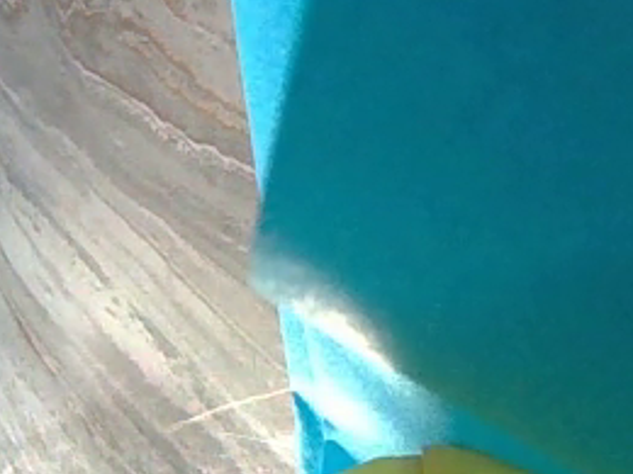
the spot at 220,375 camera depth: 13.3 cm.
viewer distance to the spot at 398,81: 8.1 cm.
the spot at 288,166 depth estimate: 9.9 cm.
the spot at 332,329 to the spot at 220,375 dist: 3.6 cm.
